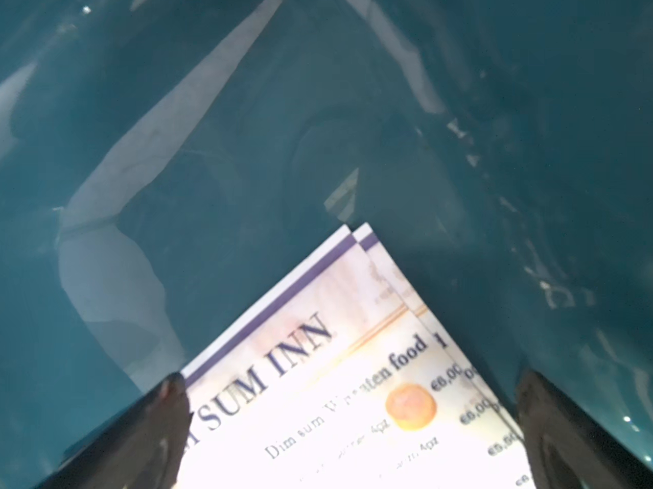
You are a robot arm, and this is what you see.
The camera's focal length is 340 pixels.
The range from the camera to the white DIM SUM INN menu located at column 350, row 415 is 114 mm.
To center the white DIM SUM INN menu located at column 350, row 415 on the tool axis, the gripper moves 1 mm to the left and 23 mm down.
